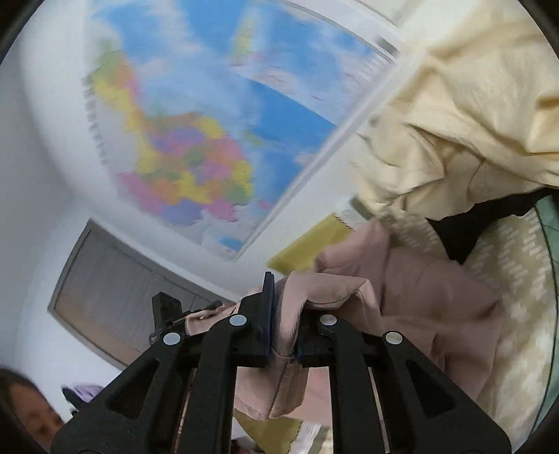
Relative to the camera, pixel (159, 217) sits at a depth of 822 millimeters.
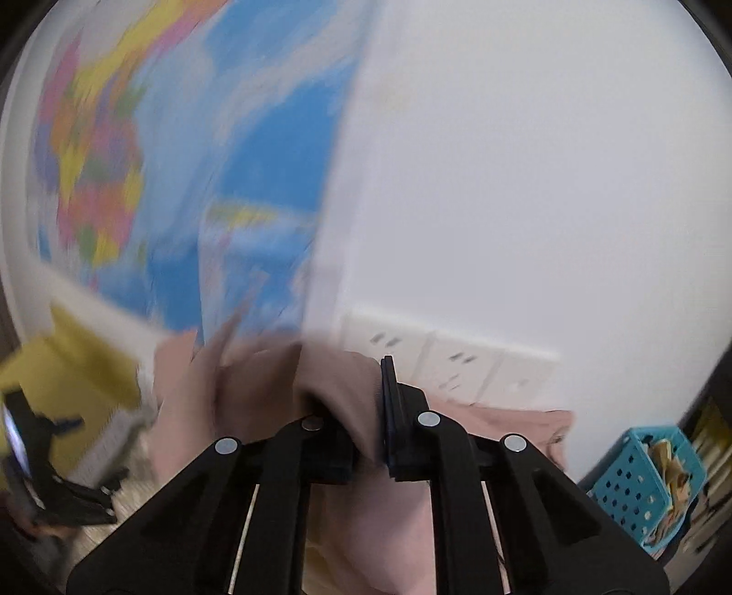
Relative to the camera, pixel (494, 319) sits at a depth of 286 millimeters.
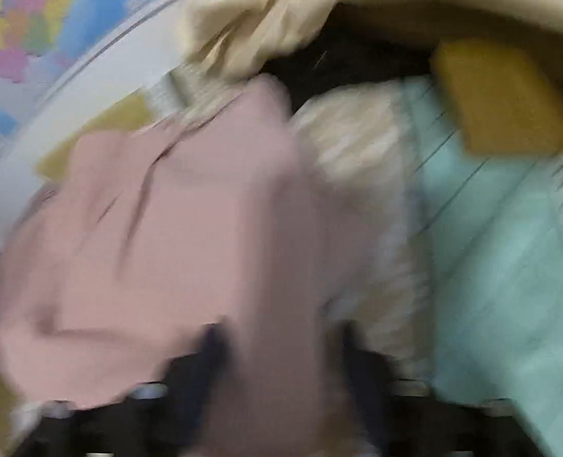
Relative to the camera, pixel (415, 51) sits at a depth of 198 millimeters.
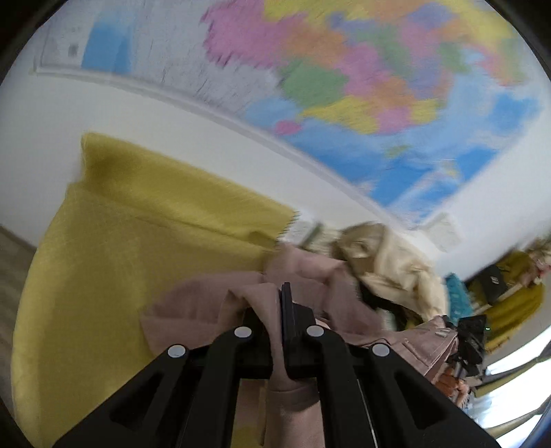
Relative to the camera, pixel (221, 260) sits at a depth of 324 millimeters.
